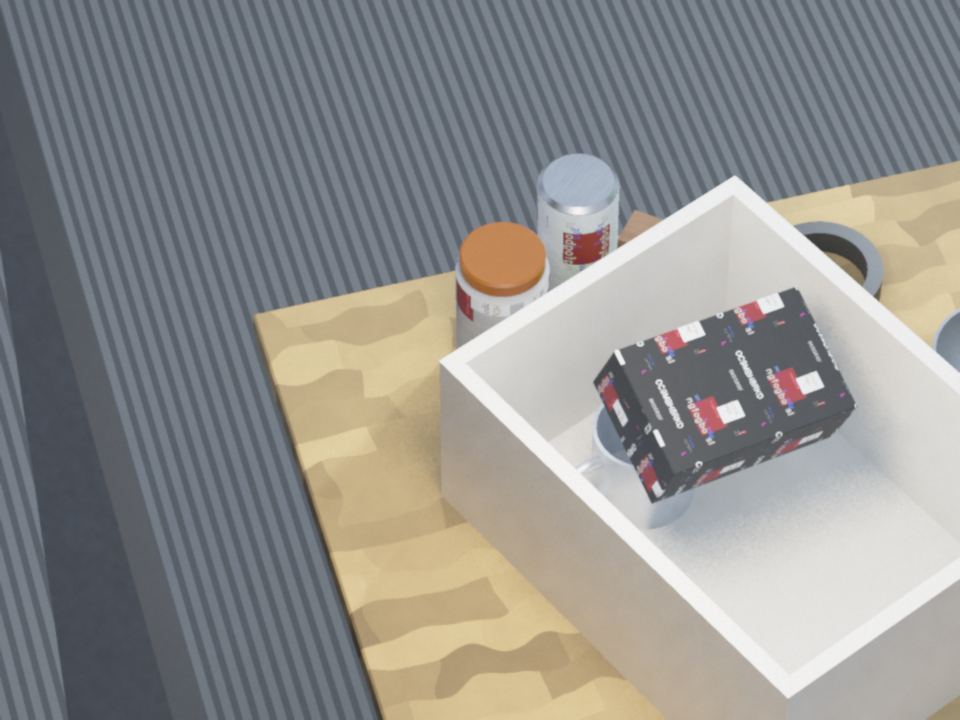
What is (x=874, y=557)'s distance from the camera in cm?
318.3

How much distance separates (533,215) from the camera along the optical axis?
170.54 inches

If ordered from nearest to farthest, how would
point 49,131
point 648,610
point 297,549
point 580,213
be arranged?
1. point 648,610
2. point 580,213
3. point 297,549
4. point 49,131

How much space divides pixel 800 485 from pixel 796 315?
178mm

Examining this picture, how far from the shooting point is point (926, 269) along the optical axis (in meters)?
3.37

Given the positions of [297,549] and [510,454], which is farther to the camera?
[297,549]

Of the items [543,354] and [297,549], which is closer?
[543,354]

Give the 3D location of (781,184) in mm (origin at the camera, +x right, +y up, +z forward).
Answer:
(324, 189, 4359)

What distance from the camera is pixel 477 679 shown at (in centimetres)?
311.5

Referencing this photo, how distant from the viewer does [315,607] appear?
13.150ft

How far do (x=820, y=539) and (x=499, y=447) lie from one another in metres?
0.29

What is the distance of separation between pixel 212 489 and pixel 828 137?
2.647 feet

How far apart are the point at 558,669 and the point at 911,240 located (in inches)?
20.84

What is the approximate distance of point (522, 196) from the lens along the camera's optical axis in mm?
4349

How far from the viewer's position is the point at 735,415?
306.6cm

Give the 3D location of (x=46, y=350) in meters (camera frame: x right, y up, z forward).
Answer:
(-0.315, 0.007, 2.948)

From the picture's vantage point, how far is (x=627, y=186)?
435.7 centimetres
